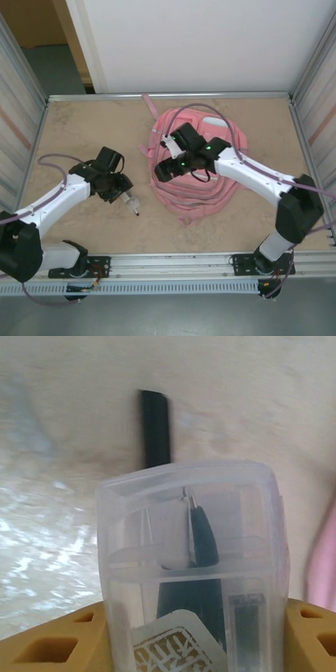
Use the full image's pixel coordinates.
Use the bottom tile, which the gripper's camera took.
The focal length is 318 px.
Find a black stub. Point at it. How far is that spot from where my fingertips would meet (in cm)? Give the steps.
Where the fingertips would meet: at (195, 615), depth: about 9.4 cm
Black stub: at (154, 429), depth: about 13.7 cm
Ahead = object depth - fingertip depth = 13.7 - 9.4 = 4.3 cm
Right of the fingertips: about -1.7 cm
Down from the fingertips: about -6.5 cm
Straight-line distance = sqrt(ahead^2 + right^2 + down^2) = sqrt(4.3^2 + (-1.7)^2 + (-6.5)^2) = 8.0 cm
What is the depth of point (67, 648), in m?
0.07
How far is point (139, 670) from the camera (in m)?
0.07
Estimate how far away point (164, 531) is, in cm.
7.4
